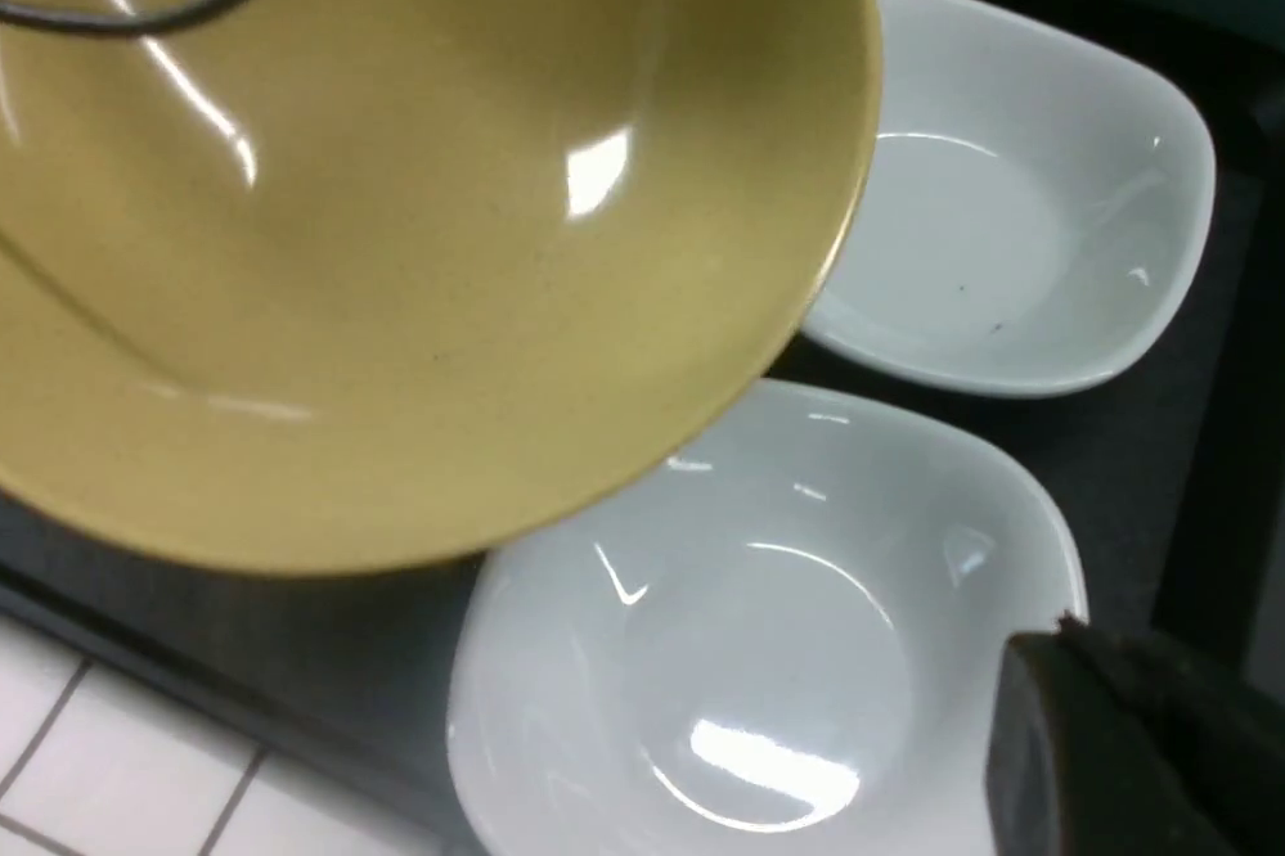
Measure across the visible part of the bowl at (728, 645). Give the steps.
True span ≈ 12.6 cm
Edges: (467, 618), (1056, 618)
Apparent span = 1056 - 467 = 589 px
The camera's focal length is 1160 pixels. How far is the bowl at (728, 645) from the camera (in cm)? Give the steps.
Depth = focal length · true span / apparent span = 1160 · 12.6 / 589 = 24.8 cm
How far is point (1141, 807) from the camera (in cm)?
8.5
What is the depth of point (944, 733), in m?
0.257
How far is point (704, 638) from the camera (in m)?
0.271
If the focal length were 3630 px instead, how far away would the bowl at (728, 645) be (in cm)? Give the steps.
Depth = focal length · true span / apparent span = 3630 · 12.6 / 589 = 77.7 cm
